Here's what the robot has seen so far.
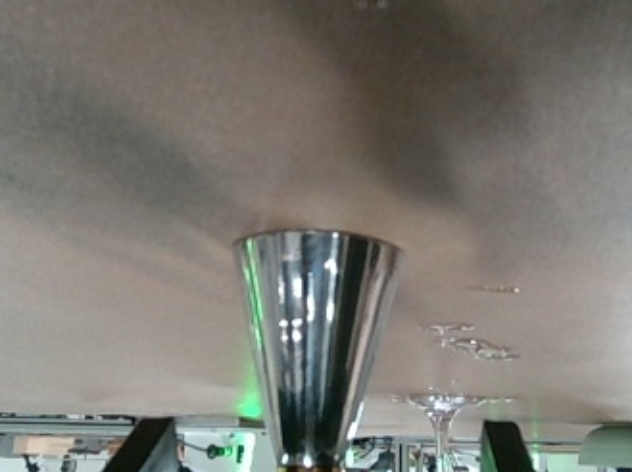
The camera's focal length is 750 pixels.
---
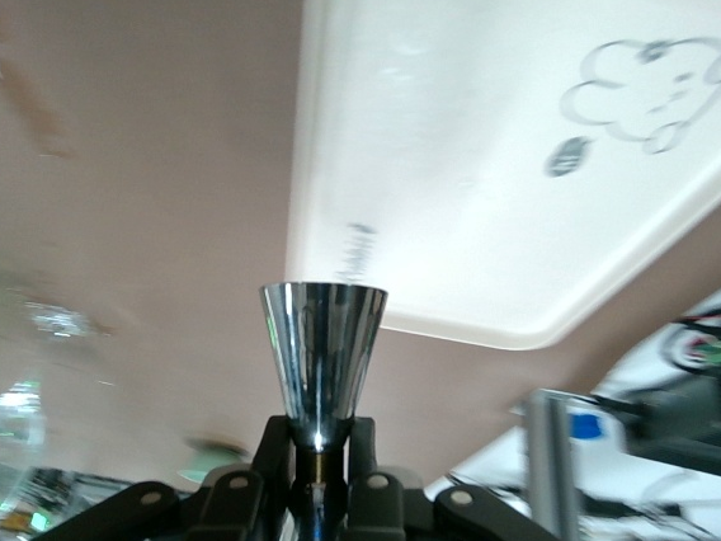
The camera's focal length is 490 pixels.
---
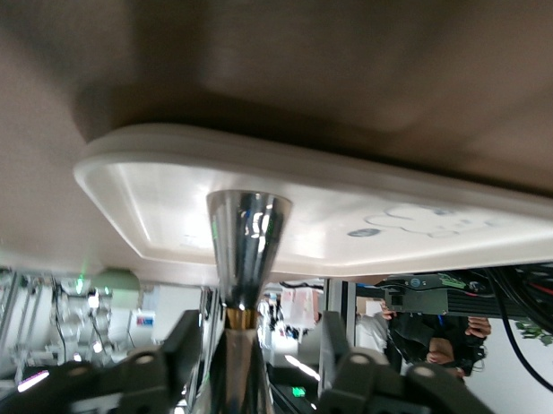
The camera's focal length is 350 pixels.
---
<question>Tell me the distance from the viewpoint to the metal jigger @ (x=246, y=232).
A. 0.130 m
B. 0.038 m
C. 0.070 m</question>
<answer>A</answer>
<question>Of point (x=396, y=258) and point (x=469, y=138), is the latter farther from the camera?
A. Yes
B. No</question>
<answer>B</answer>
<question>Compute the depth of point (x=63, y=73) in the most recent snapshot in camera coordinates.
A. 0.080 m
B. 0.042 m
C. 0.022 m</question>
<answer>A</answer>
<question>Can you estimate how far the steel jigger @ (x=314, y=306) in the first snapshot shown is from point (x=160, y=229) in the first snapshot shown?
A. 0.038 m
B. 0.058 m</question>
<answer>A</answer>
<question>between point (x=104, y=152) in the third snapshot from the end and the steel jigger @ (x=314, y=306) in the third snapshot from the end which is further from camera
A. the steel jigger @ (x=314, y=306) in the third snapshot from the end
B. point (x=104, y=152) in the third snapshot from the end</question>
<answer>A</answer>
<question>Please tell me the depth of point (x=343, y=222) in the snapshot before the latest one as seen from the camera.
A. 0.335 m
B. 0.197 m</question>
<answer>A</answer>
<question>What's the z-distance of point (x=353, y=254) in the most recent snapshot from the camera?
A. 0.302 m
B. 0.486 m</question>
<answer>A</answer>
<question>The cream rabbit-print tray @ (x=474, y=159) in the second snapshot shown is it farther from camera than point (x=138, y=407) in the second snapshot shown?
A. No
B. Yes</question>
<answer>A</answer>
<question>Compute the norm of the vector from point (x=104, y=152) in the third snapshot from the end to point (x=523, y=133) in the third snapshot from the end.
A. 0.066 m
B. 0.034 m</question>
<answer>A</answer>
